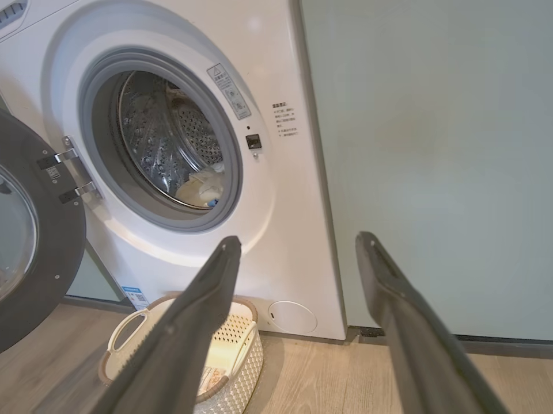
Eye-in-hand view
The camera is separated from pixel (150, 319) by 66.9 centimeters.
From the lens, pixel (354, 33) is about 31.2 centimeters away.
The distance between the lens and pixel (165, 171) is 79.2 centimeters.
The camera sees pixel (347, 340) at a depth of 62.3 centimeters.
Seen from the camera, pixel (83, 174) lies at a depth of 59.4 centimeters.
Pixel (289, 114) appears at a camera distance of 38.3 centimeters.
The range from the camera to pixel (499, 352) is 52.2 centimeters.
